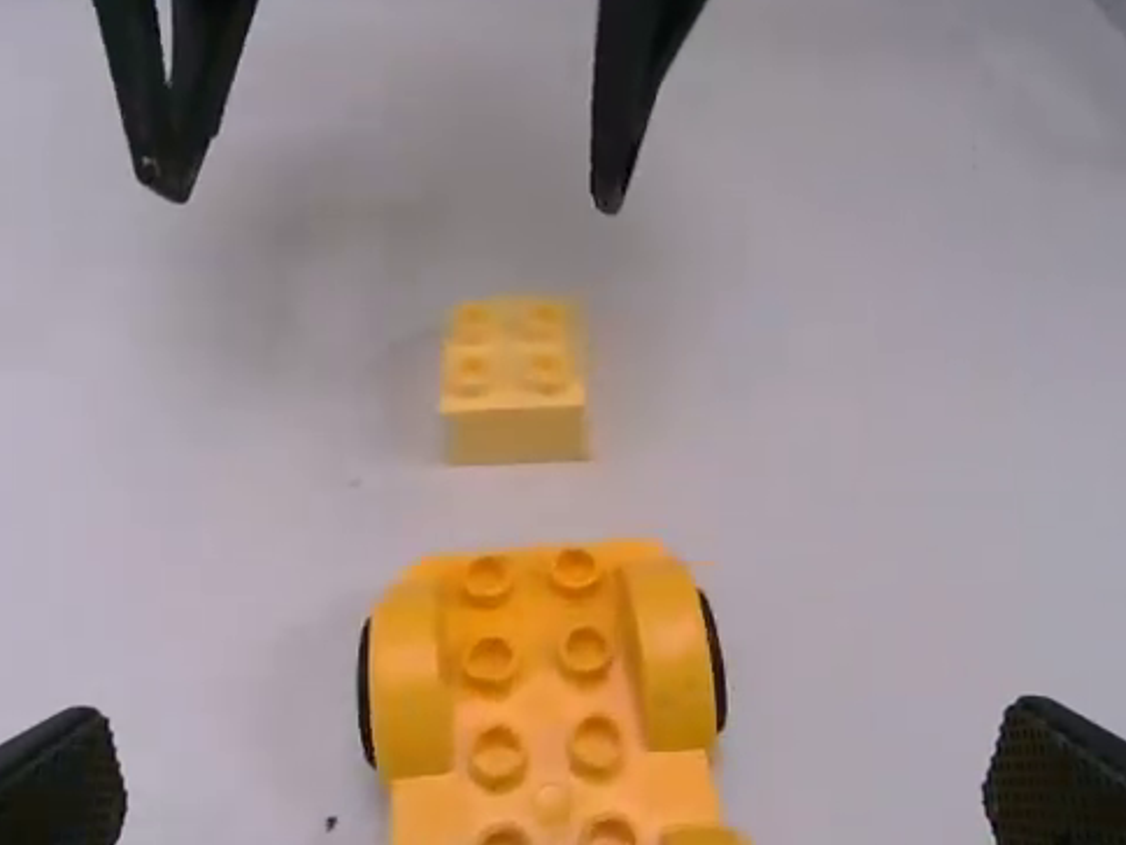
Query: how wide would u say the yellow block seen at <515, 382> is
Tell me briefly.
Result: Roughly 1.3 in.
